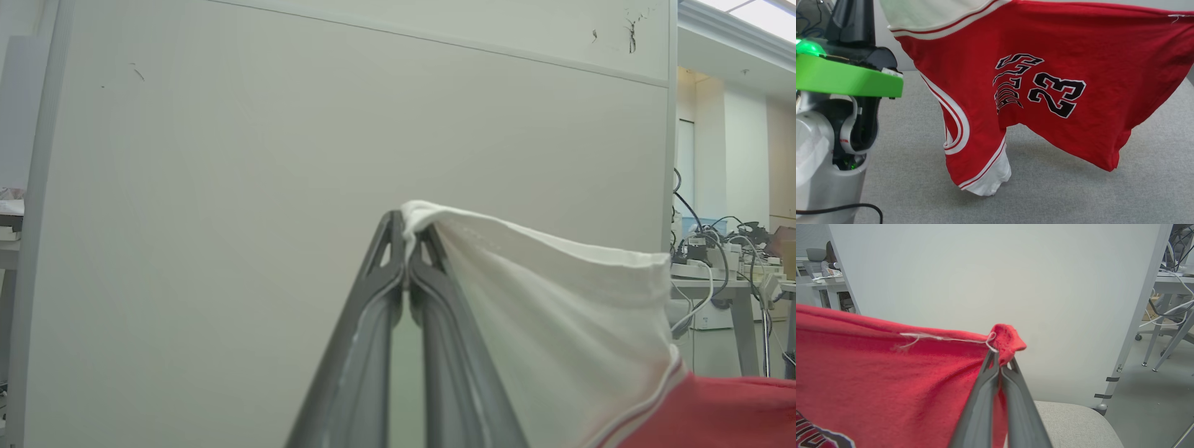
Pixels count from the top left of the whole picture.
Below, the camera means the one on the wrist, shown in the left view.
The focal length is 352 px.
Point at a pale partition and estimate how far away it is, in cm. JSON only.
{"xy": [292, 166], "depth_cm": 63.8}
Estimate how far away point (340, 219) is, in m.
0.651
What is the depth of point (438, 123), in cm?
70.6
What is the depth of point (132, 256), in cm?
57.2
